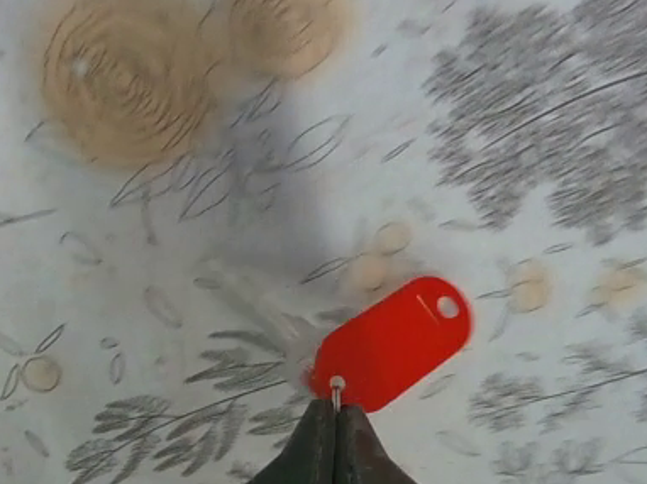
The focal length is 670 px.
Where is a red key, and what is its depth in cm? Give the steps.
Position in the image: (405, 335)
Opposite edges: (365, 312), (416, 382)
Size in pixels = sqrt((416 - 365)**2 + (382 - 312)**2) = 87 px
Physical size ~ 2.5 cm
Depth = focal length * physical size / size in pixels = 670 * 2.5 / 87 = 19.3 cm
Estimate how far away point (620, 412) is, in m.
0.201
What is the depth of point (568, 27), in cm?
18.1
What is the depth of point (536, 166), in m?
0.185
